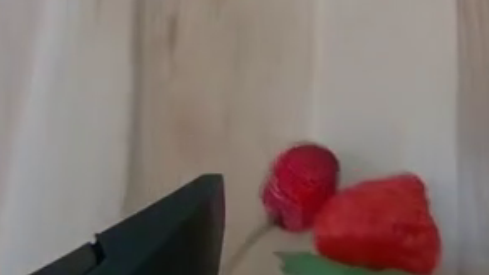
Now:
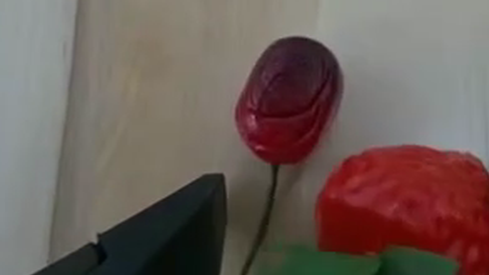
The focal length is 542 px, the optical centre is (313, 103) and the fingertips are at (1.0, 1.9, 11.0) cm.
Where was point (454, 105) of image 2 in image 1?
[410, 161]
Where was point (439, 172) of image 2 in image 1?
[398, 196]
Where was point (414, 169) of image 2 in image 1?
[382, 196]
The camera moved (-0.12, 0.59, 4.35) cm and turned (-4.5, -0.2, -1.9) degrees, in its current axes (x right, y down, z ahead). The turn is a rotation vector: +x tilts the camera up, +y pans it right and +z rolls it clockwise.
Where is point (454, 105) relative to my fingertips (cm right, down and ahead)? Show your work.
In image 1: (410, 161)
Lens distortion: small
With the camera's turn undone = (410, 161) rotated by (4.5, 0.2, 1.9) degrees = (410, 121)
Parallax in x = 410 - 454 = -44 px
Pixels from centre = 410 - 313 = 97 px
Depth = (focal length * move right - pixels from centre * move ahead) / parallax = (542 * (-0.12) - 97 * 4.35) / (-44) = (-65.04 - 421.95) / (-44) = -486.99 / (-44) = 11.1 cm
Right of the camera = (x - centre x) * depth / focal length = (454 - 313) * 11.1 / 542 = 2.9 cm
Down from the camera = (y - centre y) * depth / focal length = (105 - 103) * 11.1 / 542 = 0.0 cm
Offset = (right, down, depth) - fingertips = (2.9, 0.0, 11.1) - (1.0, 1.9, 11.0) = (1.9, -1.9, 0.1) cm
Is that point where the fingertips would close? maybe
